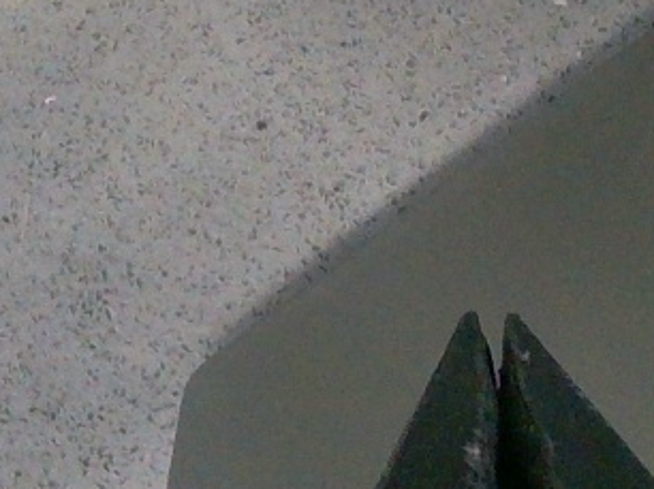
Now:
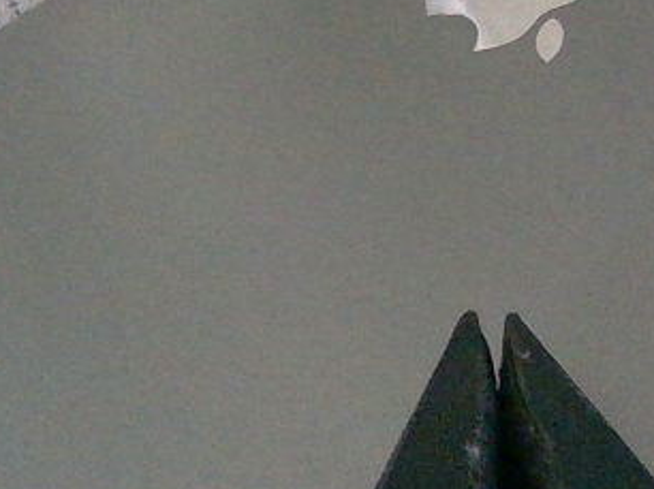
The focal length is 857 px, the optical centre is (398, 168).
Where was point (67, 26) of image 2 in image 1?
[366, 269]
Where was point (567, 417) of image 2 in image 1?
on the gripper
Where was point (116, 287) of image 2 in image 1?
out of view
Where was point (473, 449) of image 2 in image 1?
on the gripper
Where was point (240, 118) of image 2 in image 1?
hidden
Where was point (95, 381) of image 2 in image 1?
out of view
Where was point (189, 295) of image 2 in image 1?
out of view
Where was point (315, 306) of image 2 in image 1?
out of view
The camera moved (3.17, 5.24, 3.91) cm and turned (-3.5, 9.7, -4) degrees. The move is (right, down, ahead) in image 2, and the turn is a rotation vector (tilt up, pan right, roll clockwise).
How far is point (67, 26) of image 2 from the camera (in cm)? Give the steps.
Same point in image 1: (366, 269)
Lens distortion: small
Without the rotation = (366, 269) rotated by (3.5, -9.7, 4) degrees = (214, 210)
Parallax in y = 210 − 26 = 184 px
Pixels from centre = 210 − 168 = 42 px
Depth = (focal length × move down − pixels from centre × move ahead) / parallax = (857 × 5.24 − 42 × 3.91) / 184 = (4490.68 − 164.22) / 184 = 4326.46 / 184 = 23.5 cm
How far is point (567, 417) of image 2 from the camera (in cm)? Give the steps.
Same point in image 1: it moves with the camera, so can't triangulate
Depth ≈ 7.9 cm
